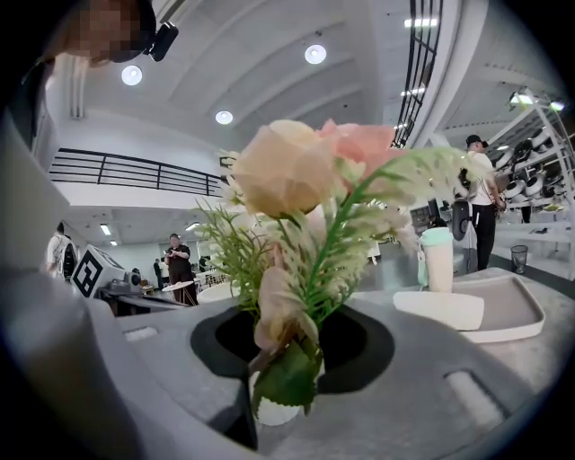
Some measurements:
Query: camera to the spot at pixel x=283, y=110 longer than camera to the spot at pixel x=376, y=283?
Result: Yes.
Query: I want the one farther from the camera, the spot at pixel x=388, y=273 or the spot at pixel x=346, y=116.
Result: The spot at pixel x=346, y=116.
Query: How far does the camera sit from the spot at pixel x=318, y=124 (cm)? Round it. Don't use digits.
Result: Five hundred fifty-four centimetres.
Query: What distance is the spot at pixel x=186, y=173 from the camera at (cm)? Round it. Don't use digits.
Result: Three hundred twenty-nine centimetres.
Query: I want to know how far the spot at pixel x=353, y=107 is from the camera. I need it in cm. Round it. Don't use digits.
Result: Four hundred fifty-five centimetres.
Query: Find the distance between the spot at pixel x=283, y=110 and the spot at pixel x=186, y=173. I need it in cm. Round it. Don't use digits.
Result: Four hundred forty centimetres.
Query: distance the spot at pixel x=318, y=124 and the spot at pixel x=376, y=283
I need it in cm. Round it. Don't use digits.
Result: Six hundred eighty-one centimetres.
